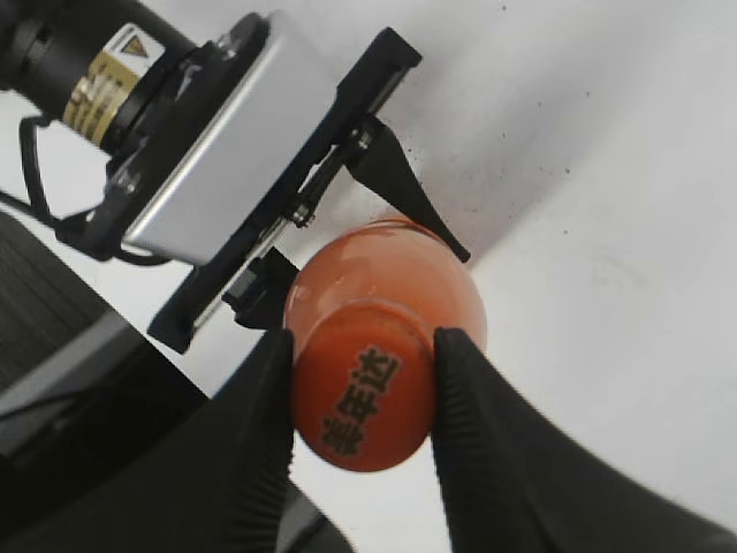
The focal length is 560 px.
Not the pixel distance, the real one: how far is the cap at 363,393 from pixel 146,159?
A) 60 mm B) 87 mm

B) 87 mm

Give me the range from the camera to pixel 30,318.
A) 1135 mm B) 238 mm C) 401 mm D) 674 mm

A) 1135 mm

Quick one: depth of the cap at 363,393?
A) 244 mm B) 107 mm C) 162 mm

B) 107 mm

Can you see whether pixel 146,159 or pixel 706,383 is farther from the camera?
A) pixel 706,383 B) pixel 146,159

A) pixel 706,383

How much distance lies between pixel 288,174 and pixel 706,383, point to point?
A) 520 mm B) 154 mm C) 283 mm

C) 283 mm

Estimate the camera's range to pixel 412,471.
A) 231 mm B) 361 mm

B) 361 mm

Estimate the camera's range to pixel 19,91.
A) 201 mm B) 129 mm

A) 201 mm

